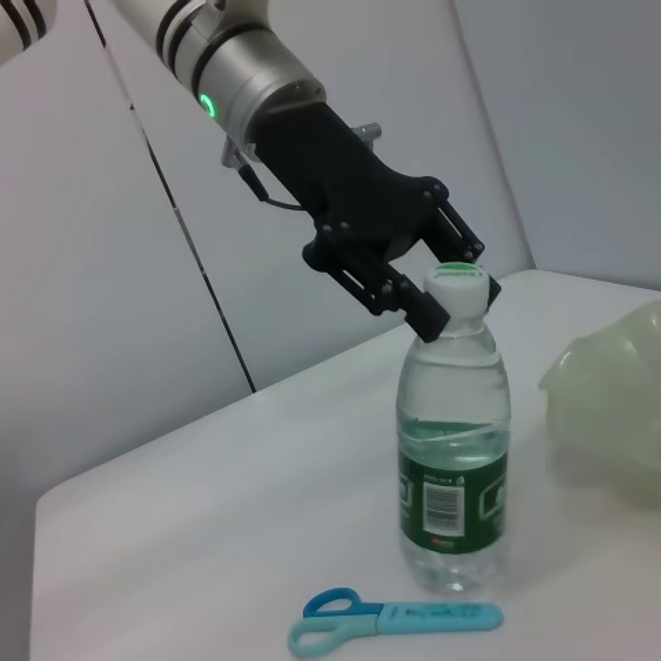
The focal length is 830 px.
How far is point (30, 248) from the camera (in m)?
0.820
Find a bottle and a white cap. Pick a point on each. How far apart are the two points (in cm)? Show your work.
Bottle: pixel (453, 398), depth ~ 41.3 cm
White cap: pixel (459, 285), depth ~ 40.3 cm
Difference in the image plane ~ 5.6 cm
Depth difference = 41.3 - 40.3 = 1.0 cm
Distance = sqrt(difference in the image plane**2 + depth difference**2) = sqrt(5.6**2 + 1.0**2) = 5.7 cm
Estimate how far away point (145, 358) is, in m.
0.881
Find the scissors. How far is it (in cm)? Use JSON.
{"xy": [364, 618], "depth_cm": 46.1}
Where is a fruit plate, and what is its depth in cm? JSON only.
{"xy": [614, 382], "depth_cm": 57.1}
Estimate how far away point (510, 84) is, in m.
0.869
